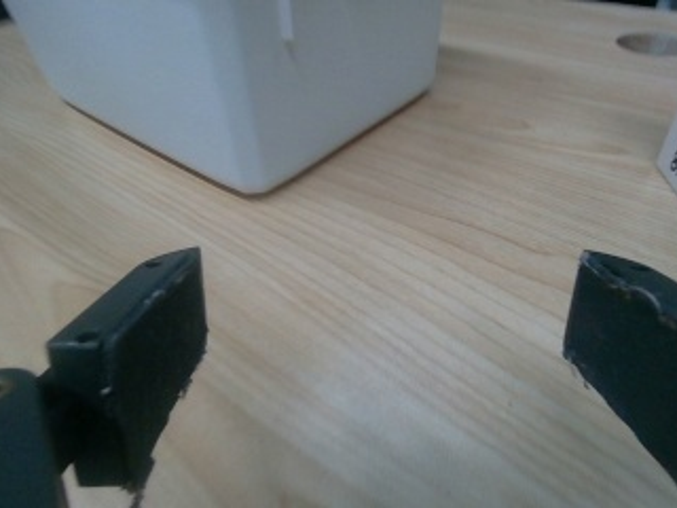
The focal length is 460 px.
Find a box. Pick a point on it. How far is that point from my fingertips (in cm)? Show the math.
Where the fingertips would meet: at (376, 289), depth ~ 11.2 cm
Box: at (242, 83), depth ~ 17.7 cm
Forward = object depth - fingertip depth = 17.7 - 11.2 = 6.5 cm
Right of the fingertips ~ -4.6 cm
Down from the fingertips ~ -7.5 cm
Straight-line distance = sqrt(forward**2 + right**2 + down**2) = sqrt(6.5**2 + (-4.6)**2 + (-7.5)**2) = 10.9 cm
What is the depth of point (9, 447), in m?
0.05
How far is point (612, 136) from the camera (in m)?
0.24
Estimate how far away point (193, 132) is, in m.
0.21
